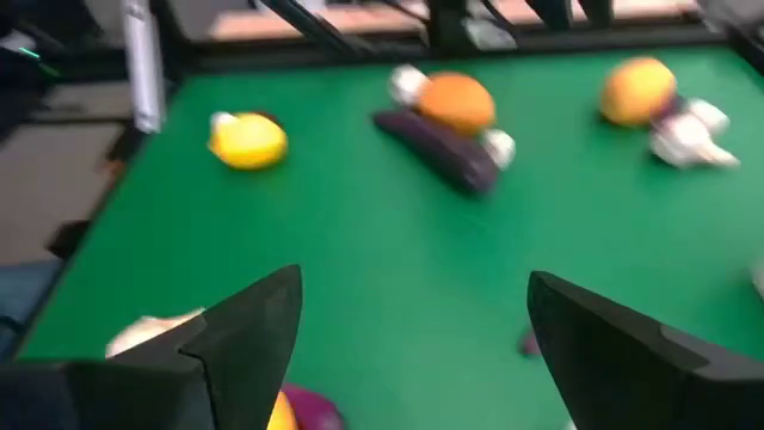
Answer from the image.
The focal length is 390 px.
<question>Lateral shift needed to align the end effector with the yellow fruit at (247, 143)? Tell me briefly.</question>
<answer>Just about 14.4 centimetres to the left.</answer>
<question>image from the wrist: is it up or down to get on the orange-yellow fruit at (455, 99)
Tell me briefly.</question>
<answer>Needs to go up.</answer>
<question>remaining gripper advance to the orange-yellow fruit at (455, 99)? Tell me briefly.</question>
<answer>Close to 30.4 centimetres.</answer>
<question>Is the orange-yellow fruit at (455, 99) leftward or rightward of the gripper? Tell me briefly.</question>
<answer>Looks like right.</answer>
<question>Would a 60 centimetres advance of the TCP along its approach vector fall short of the yellow fruit at (247, 143)? Yes or no?</question>
<answer>No</answer>
